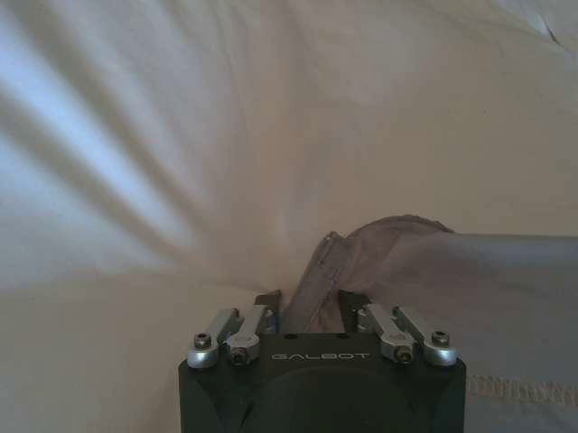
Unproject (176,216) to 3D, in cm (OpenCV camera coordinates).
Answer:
(-6.3, -0.3, 19.7)

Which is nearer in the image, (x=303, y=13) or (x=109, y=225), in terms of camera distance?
(x=109, y=225)

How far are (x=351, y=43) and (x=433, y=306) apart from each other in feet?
0.848

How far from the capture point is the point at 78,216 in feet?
0.574

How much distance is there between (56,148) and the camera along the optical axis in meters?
0.184

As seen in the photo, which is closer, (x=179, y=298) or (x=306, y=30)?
(x=179, y=298)

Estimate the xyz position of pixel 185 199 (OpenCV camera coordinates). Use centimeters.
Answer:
(-6.0, -1.2, 20.3)

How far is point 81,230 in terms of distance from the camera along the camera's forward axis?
17.3cm

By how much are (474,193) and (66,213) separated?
30.5 centimetres

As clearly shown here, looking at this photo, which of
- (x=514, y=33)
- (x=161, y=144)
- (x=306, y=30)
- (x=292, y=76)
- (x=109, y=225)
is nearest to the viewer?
(x=109, y=225)

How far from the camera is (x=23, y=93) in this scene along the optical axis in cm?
18.9

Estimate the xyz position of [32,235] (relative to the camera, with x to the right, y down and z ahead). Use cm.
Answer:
(-11.9, 0.7, 16.3)

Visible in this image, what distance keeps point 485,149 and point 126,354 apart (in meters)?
0.356

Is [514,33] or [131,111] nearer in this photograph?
[131,111]

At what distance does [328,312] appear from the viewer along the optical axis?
0.212 metres

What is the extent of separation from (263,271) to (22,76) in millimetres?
170

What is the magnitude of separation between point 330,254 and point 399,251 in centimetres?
5.8

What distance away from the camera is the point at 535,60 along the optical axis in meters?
0.500

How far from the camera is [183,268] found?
19.0 cm

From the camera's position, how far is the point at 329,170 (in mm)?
261

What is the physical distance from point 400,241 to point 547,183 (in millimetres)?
220

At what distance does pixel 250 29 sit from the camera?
0.290 meters

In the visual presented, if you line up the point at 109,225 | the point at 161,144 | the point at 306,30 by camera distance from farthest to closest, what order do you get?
the point at 306,30, the point at 161,144, the point at 109,225
